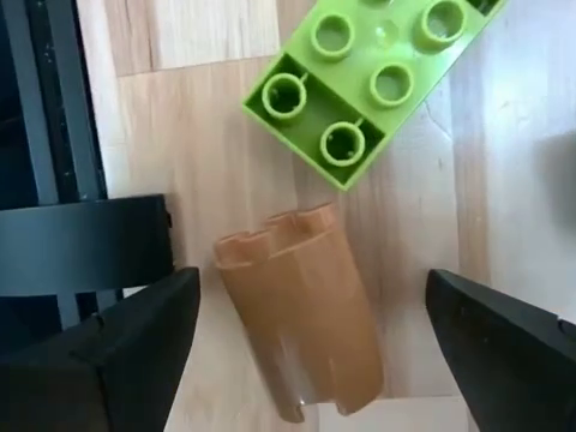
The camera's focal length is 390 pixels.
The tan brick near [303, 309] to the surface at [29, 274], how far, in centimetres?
The distance is about 7.2 centimetres.
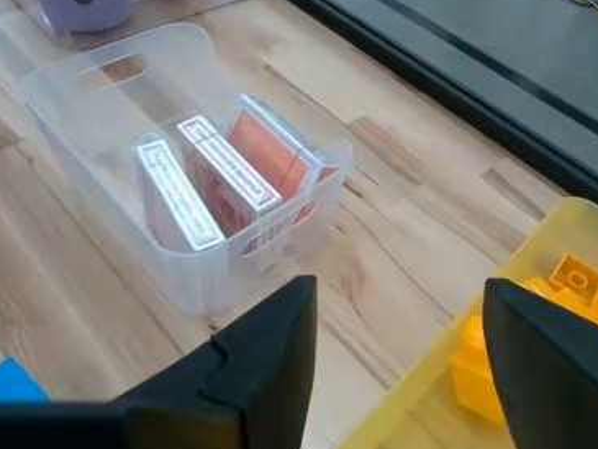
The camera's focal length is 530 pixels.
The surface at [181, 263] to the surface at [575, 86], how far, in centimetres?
The distance is about 219.2 centimetres.
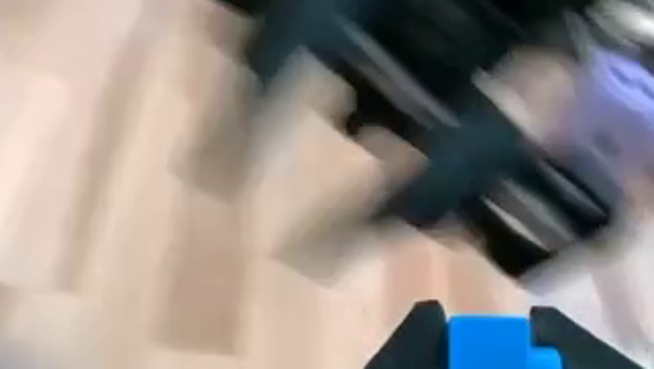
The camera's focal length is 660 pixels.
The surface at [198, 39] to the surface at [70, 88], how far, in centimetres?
The distance is about 11.5 centimetres.
